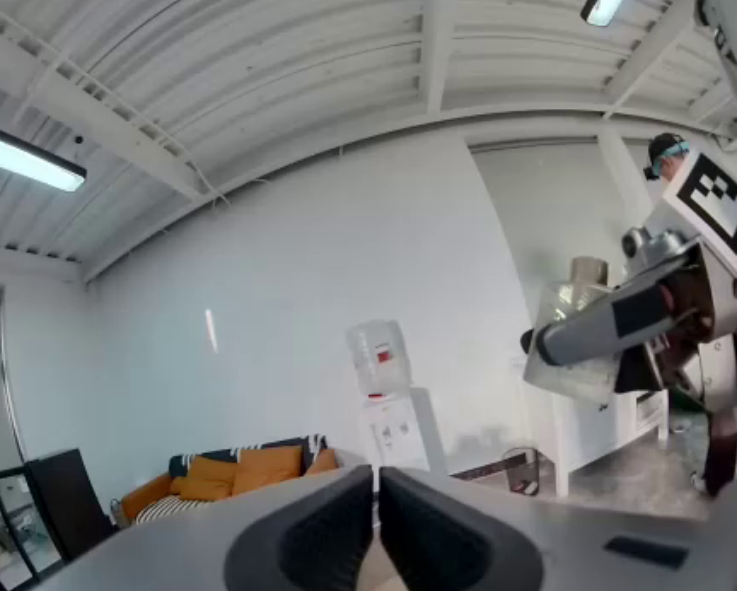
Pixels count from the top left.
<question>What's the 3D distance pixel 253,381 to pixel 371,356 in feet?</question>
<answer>3.4 feet</answer>
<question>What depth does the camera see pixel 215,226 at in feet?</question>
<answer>7.0 feet</answer>
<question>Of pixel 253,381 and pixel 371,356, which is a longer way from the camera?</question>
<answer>pixel 253,381</answer>
